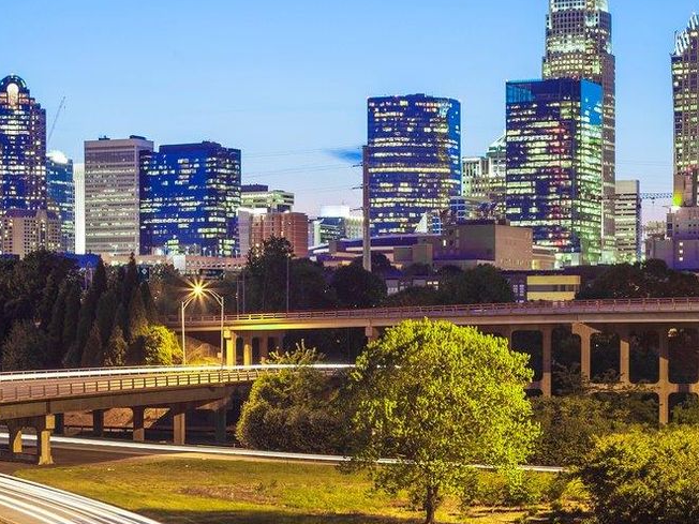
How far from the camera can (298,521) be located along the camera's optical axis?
72652 mm

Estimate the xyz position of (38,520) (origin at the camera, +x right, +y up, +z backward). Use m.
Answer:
(-15.23, -12.64, -70.62)

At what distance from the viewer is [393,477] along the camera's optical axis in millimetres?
72263

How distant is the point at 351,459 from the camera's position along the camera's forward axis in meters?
74.7

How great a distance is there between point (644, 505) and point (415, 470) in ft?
53.4

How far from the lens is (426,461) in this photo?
71.4 meters

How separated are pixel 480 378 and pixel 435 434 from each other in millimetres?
3818

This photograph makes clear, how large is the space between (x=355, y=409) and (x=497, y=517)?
961 cm

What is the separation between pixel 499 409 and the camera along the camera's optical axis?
72.8m

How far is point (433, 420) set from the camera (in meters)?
71.3

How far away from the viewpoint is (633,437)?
65.0 m

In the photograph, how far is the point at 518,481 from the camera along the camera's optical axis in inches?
2943

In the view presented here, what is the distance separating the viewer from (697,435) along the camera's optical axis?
205 ft

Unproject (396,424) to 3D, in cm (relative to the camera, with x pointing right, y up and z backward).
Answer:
(227, -797, -7120)

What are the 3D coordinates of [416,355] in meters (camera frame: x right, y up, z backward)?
(3.34, -4.66, -72.80)
